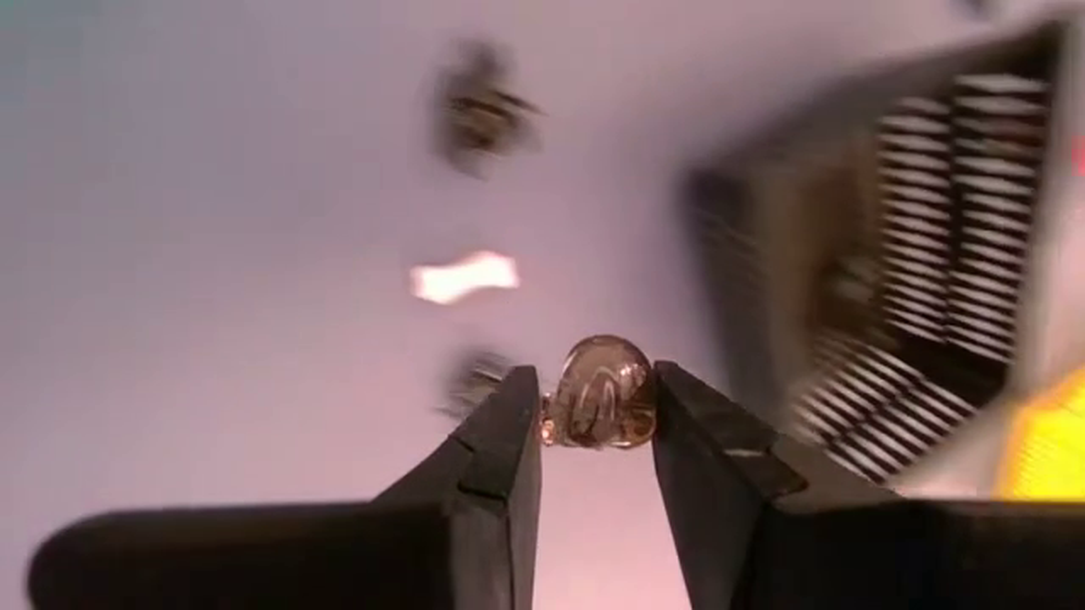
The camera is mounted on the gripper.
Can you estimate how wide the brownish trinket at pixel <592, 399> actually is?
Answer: About 1.8 cm
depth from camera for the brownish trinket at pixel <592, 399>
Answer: About 9.9 cm
